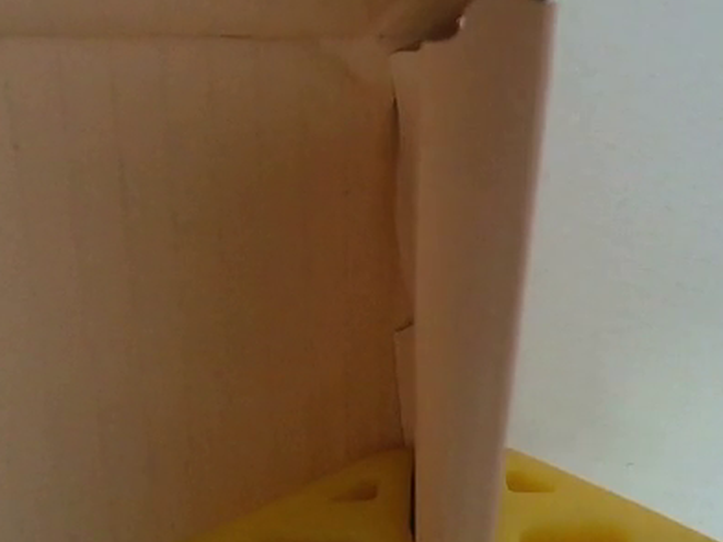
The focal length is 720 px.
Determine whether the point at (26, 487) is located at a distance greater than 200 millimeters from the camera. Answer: Nope.
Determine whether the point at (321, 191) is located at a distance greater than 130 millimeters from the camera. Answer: Nope.
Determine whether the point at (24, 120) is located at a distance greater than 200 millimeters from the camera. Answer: Nope.
